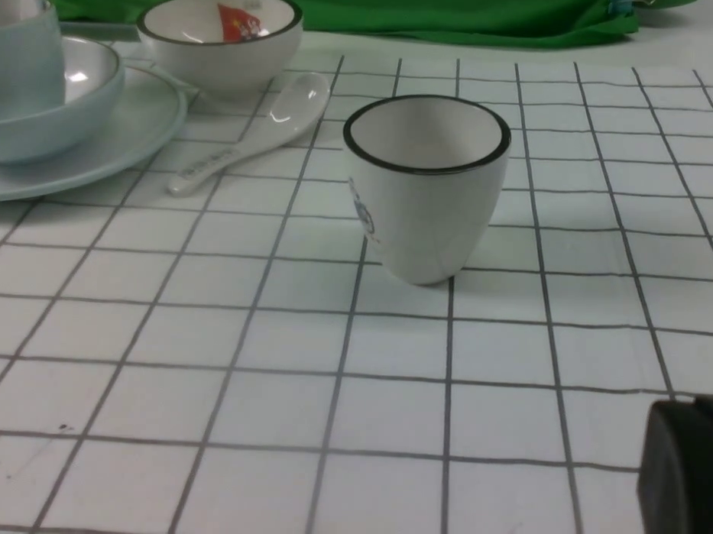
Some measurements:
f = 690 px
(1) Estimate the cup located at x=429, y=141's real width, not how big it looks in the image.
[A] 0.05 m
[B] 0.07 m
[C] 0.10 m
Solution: [B]
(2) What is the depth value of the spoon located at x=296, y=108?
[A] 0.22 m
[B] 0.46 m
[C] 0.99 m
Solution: [B]
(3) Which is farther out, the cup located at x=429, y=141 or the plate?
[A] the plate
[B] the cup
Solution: [A]
